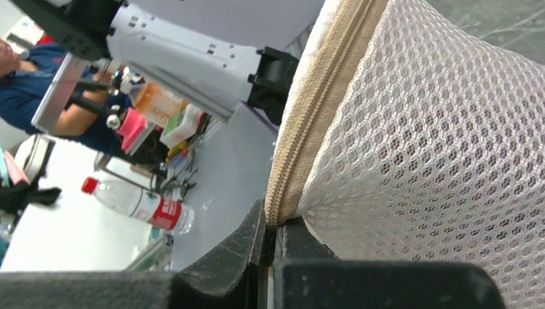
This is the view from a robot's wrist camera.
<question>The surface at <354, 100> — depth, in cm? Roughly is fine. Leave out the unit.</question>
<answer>11</answer>
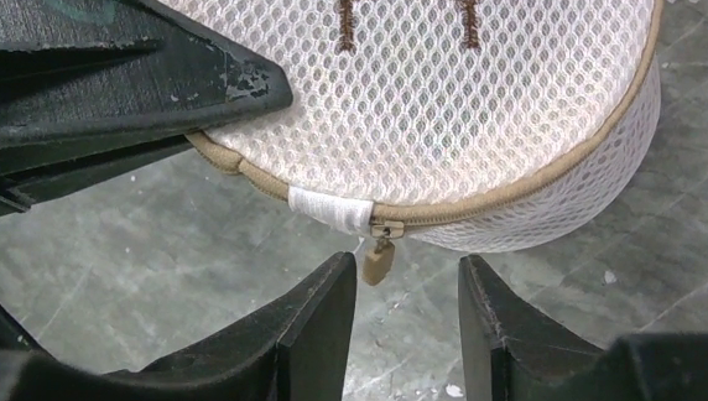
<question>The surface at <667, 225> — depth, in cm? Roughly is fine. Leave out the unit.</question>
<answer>24</answer>
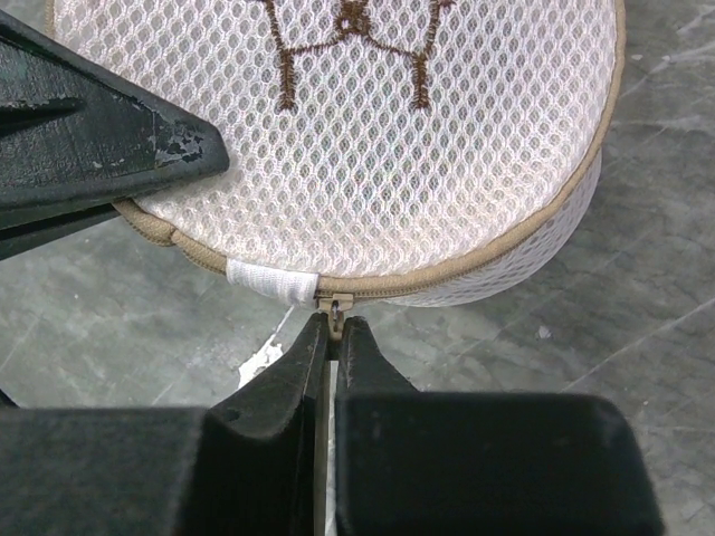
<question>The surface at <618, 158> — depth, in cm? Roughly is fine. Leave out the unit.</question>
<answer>24</answer>
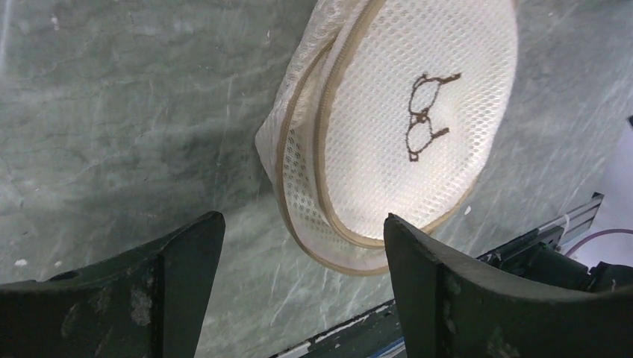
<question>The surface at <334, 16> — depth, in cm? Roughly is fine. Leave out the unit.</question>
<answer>13</answer>
